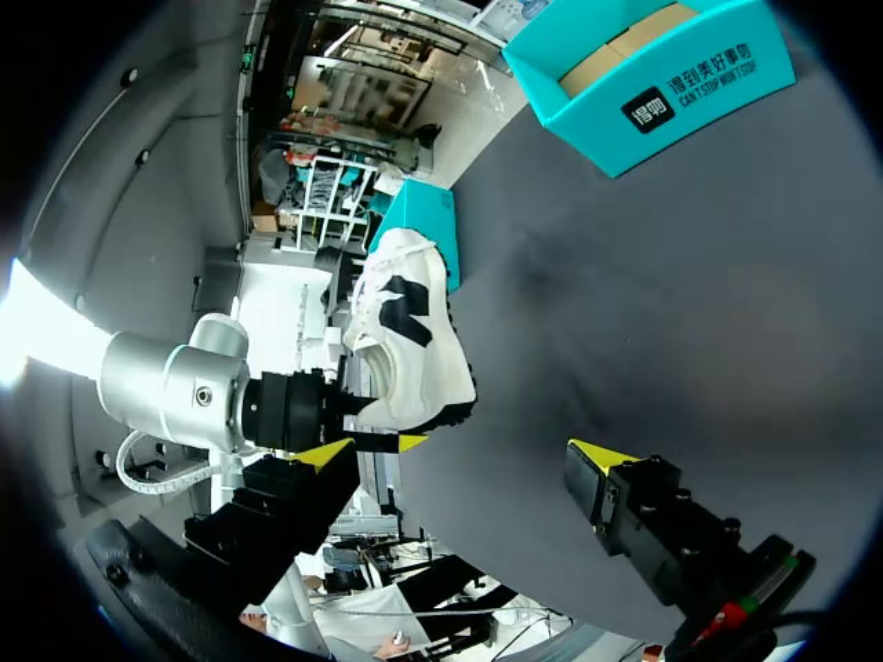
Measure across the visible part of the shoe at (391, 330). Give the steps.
Physical size ≈ 12.7 cm
Endpoints: (343, 339), (449, 321)
Size in the image = √((449 − 343)² + (339 − 321)²) = 108 px
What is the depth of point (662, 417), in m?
0.256
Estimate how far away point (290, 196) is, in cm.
304.0
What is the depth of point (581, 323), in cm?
36.9
